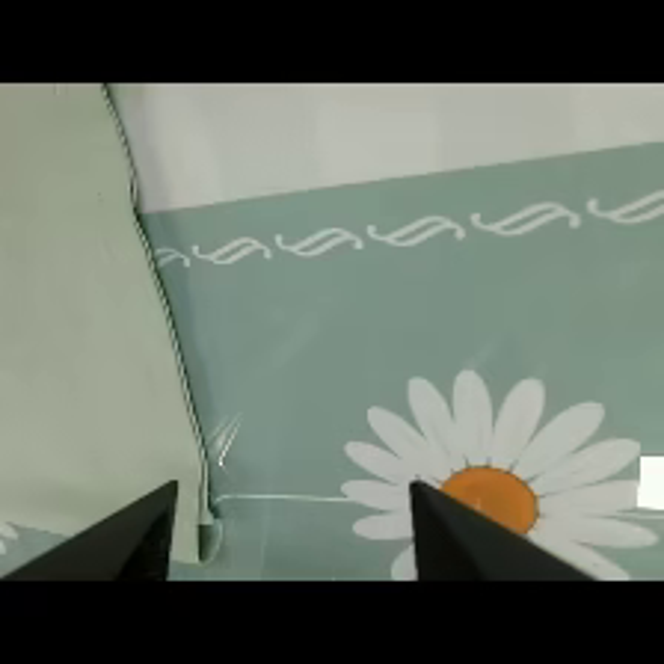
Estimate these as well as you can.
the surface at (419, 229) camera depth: 9.0 in
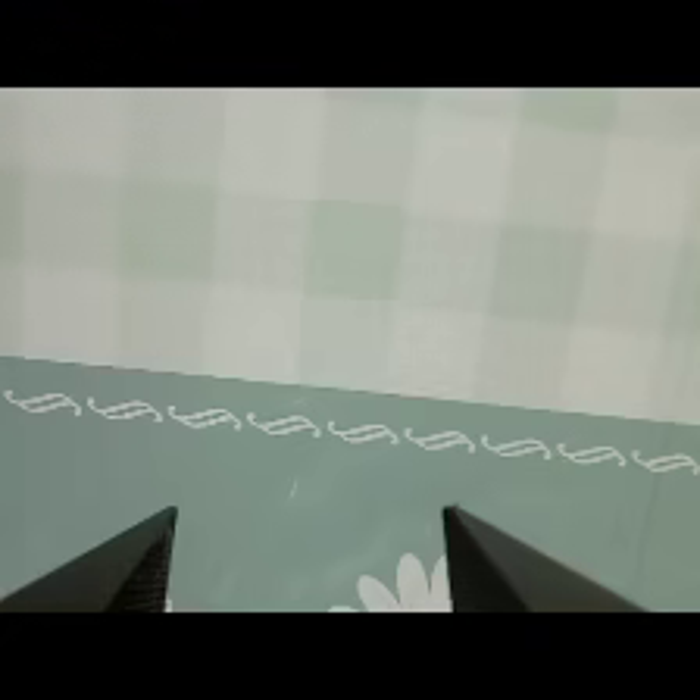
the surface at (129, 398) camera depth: 12.3 in
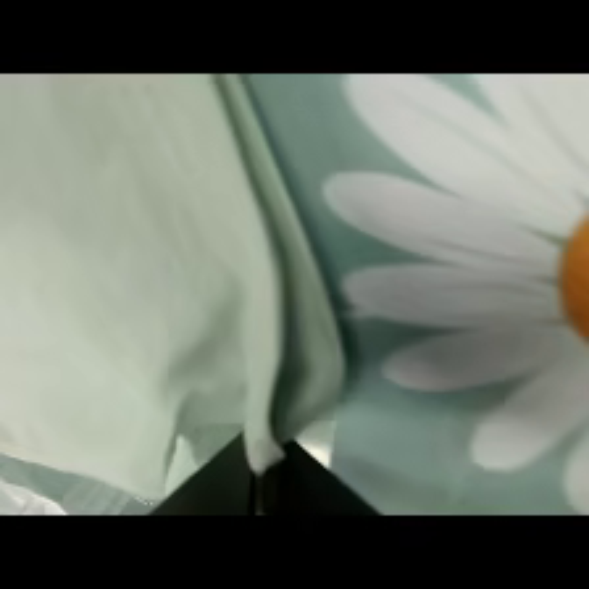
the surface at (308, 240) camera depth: 4.8 in
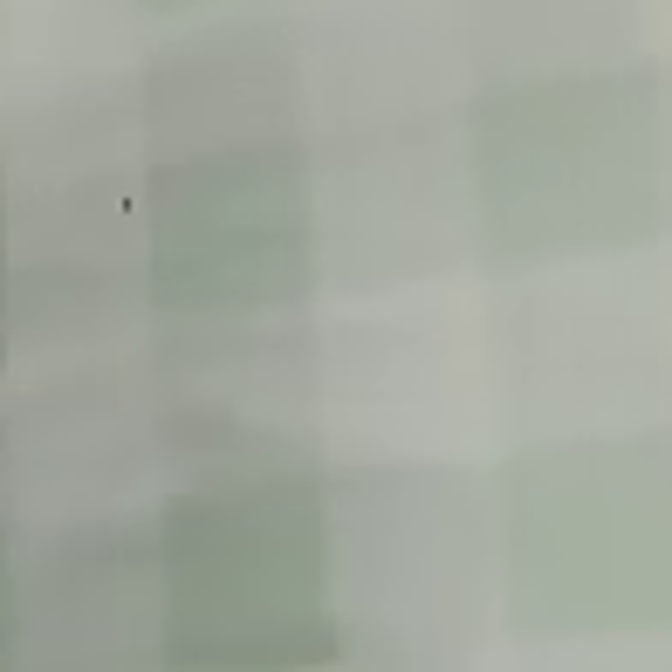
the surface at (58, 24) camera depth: 15.4 in
